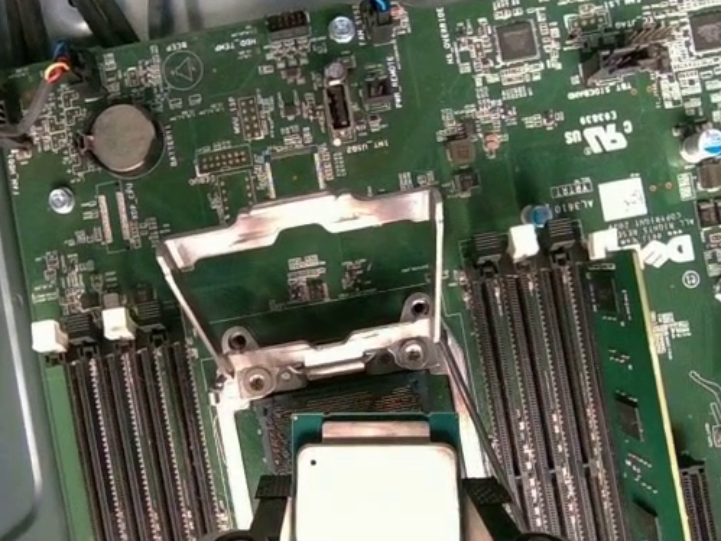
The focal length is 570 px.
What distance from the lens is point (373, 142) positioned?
0.571 ft

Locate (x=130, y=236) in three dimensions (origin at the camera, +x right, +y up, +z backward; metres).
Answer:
(-0.071, 0.010, -0.172)

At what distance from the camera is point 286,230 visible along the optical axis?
0.173 metres

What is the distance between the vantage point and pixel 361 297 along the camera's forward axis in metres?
0.174

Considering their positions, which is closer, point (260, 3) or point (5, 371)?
point (5, 371)

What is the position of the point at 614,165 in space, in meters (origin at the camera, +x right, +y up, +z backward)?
(0.077, 0.032, -0.176)

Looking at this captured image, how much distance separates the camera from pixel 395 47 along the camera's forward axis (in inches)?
6.86

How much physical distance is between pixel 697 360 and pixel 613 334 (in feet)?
0.126

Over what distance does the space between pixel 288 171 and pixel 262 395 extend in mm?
68

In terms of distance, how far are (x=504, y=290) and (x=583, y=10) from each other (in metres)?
0.089

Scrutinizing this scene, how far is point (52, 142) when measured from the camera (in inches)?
6.78

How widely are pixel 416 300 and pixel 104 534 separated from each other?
11.9 centimetres

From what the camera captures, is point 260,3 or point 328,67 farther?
point 260,3

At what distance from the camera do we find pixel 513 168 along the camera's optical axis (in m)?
0.175

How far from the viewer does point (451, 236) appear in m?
0.175

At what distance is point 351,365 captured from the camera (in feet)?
0.545

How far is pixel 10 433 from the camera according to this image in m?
0.157

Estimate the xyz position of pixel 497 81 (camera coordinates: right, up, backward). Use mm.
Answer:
(42, 57, -175)

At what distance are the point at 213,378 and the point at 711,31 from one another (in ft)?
0.604

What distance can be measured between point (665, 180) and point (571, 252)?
42mm
